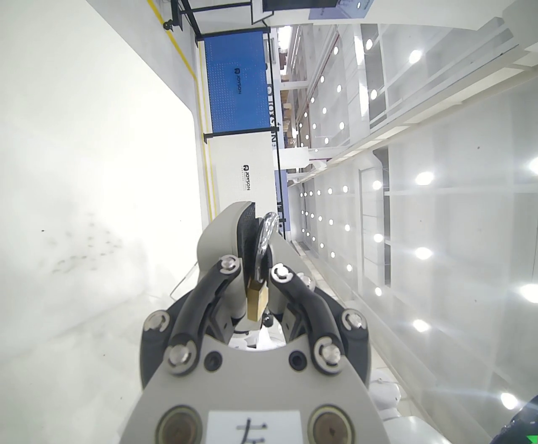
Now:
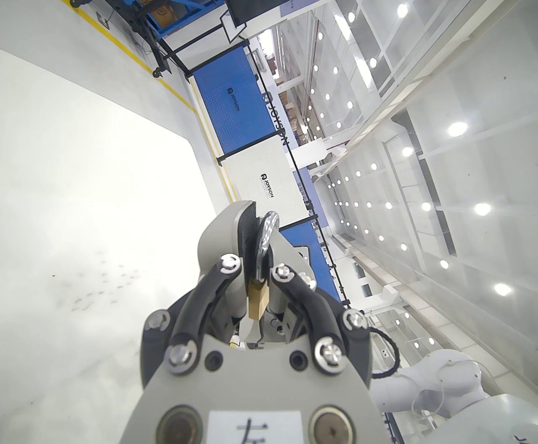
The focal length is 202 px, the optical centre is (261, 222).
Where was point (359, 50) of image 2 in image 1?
[366, 78]
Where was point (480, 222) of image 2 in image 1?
[417, 263]
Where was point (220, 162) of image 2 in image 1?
[206, 139]
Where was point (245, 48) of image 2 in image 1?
[265, 34]
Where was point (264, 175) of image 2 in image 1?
[246, 167]
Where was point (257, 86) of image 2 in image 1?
[265, 75]
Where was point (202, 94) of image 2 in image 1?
[208, 64]
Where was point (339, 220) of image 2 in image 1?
[301, 228]
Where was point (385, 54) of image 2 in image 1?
[386, 90]
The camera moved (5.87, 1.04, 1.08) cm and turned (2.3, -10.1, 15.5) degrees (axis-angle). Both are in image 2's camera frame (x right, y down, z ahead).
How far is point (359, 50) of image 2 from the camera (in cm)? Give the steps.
In image 1: (366, 78)
Lens distortion: too large to triangulate
Estimated depth ~ 398.2 cm
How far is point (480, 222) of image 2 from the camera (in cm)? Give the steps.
In image 1: (417, 263)
Lens distortion: too large to triangulate
Estimated depth ~ 325.1 cm
